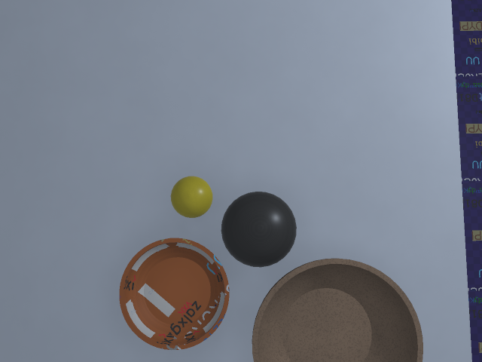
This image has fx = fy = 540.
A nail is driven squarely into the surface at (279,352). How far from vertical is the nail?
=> About 43°
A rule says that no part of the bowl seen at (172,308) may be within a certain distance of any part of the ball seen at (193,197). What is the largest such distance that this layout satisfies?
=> About 2.2 cm
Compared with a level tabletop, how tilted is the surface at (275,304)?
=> About 58°
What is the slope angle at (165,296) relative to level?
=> About 0°
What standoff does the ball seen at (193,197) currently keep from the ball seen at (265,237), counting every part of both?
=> About 1.9 cm
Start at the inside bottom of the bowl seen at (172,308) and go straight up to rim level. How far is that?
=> About 2.6 cm
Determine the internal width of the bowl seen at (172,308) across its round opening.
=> About 10.0 cm
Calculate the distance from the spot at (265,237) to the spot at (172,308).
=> About 13.6 cm
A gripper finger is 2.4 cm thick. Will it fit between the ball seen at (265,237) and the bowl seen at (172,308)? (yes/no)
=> No
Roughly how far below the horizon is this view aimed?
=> About 83°
